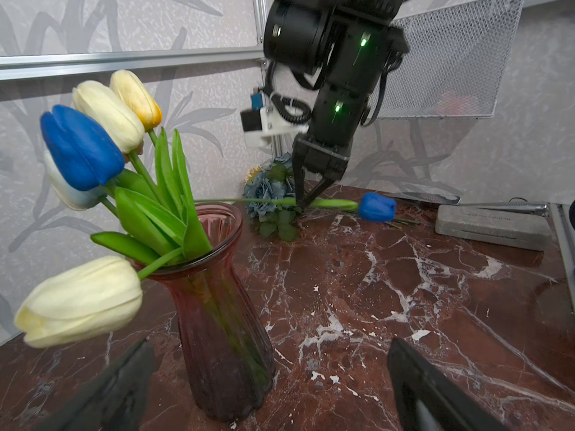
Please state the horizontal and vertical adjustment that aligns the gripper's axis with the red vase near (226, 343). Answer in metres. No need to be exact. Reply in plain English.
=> Aligning the claw with the red vase near (226, 343) in gripper coordinates takes 0.04 m to the left and 0.12 m down.
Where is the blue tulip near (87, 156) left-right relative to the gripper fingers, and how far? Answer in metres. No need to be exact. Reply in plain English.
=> With respect to the gripper tips, the lateral displacement of the blue tulip near (87, 156) is 0.10 m to the left.
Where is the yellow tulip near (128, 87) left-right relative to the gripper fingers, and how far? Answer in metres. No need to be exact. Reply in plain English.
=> With respect to the gripper tips, the lateral displacement of the yellow tulip near (128, 87) is 0.10 m to the left.
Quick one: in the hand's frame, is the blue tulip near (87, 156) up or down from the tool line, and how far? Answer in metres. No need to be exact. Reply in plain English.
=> The up/down move of the end effector in its own frame that lines it up with the blue tulip near (87, 156) is 0.06 m up.
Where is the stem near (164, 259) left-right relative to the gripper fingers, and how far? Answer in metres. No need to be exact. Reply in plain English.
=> With respect to the gripper tips, the lateral displacement of the stem near (164, 259) is 0.07 m to the left.
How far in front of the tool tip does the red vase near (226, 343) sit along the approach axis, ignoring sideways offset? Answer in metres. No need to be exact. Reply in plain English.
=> Projected onto the approach axis, the distance from the fingertips to the red vase near (226, 343) comes to 0.09 m.
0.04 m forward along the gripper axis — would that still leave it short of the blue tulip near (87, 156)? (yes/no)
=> Yes
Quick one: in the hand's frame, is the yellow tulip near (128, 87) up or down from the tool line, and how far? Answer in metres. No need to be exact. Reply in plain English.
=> The up/down move of the end effector in its own frame that lines it up with the yellow tulip near (128, 87) is 0.09 m up.
